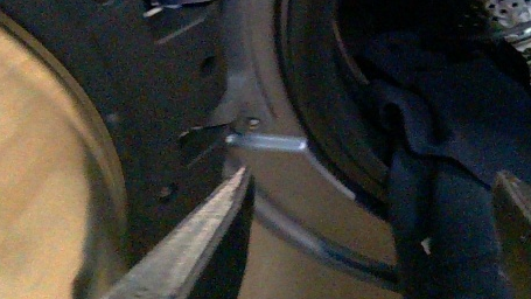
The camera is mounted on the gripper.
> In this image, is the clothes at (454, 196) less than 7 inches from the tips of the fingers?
No
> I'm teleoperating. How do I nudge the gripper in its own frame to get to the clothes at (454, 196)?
Right by 3.5 inches; down by 6.9 inches; forward by 7.5 inches
